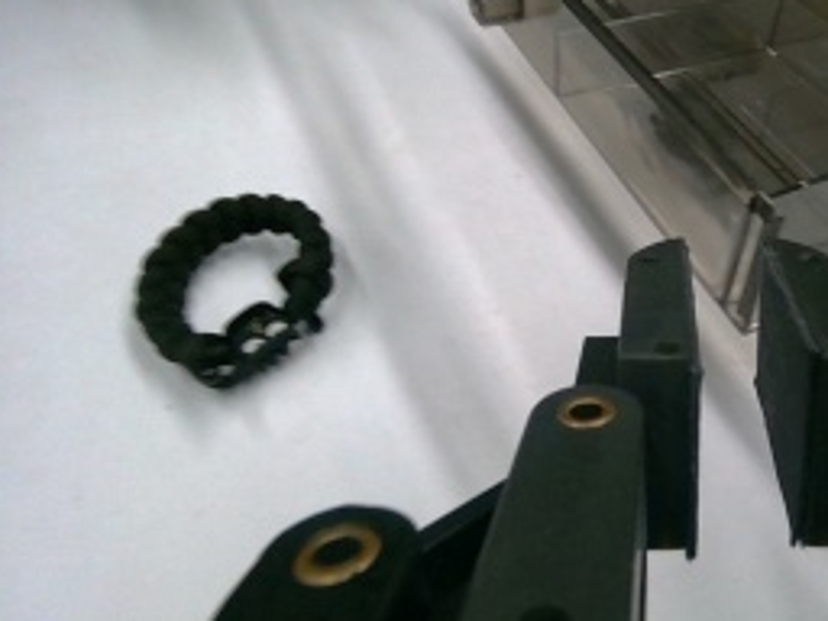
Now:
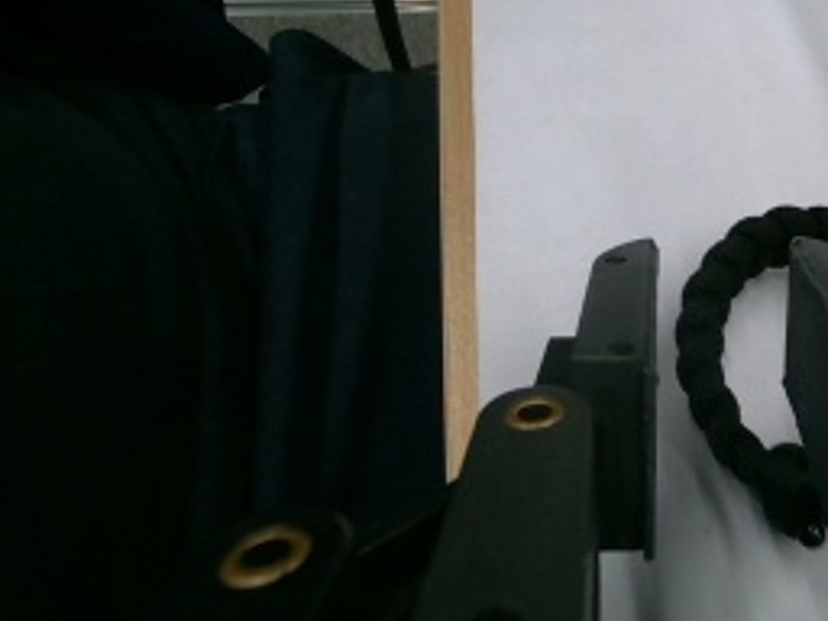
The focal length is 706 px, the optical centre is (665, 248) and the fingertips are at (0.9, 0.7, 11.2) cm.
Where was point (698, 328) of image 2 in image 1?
[154, 286]
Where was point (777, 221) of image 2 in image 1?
[220, 211]
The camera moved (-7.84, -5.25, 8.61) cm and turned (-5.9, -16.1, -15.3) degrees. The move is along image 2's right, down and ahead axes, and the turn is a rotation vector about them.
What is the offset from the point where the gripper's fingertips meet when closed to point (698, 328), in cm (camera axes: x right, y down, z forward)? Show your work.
Same point in image 1: (154, 286)
Lens distortion: small
Corrected for the turn = (154, 286) rotated by (5.9, 16.1, 15.3) degrees = (422, 119)
Parallax in x = 422 - 698 = -276 px
Pixels from centre = 422 - 665 = -243 px
Depth = (focal length * move right - pixels from centre * move ahead) / parallax = (706 * (-7.84) - (-243) * 8.61) / (-276) = (-5535.04 - (-2092.23)) / (-276) = -3442.81 / (-276) = 12.5 cm
Right of the camera = (x - centre x) * depth / focal length = (698 - 665) * 12.5 / 706 = 0.6 cm
Down from the camera = (y - centre y) * depth / focal length = (328 - 248) * 12.5 / 706 = 1.4 cm
From the fingertips = (right, down, depth) - fingertips = (0.6, 1.4, 12.5) - (0.9, 0.7, 11.2) = (-0.3, 0.7, 1.3) cm
Would closing now pinch that exact spot? maybe
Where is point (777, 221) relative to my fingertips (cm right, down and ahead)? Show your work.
Same point in image 1: (220, 211)
Lens distortion: small
Corrected for the turn = (220, 211) rotated by (5.9, 16.1, 15.3) degrees = (485, 66)
Parallax in x = 485 - 777 = -292 px
Pixels from centre = 485 - 665 = -180 px
Depth = (focal length * move right - pixels from centre * move ahead) / parallax = (706 * (-7.84) - (-180) * 8.61) / (-292) = (-5535.04 - (-1549.8)) / (-292) = -3985.24 / (-292) = 13.6 cm
Right of the camera = (x - centre x) * depth / focal length = (777 - 665) * 13.6 / 706 = 2.2 cm
Down from the camera = (y - centre y) * depth / focal length = (221 - 248) * 13.6 / 706 = -0.5 cm
From the fingertips = (right, down, depth) - fingertips = (2.2, -0.5, 13.6) - (0.9, 0.7, 11.2) = (1.3, -1.2, 2.4) cm
Would closing now pinch that exact spot? no
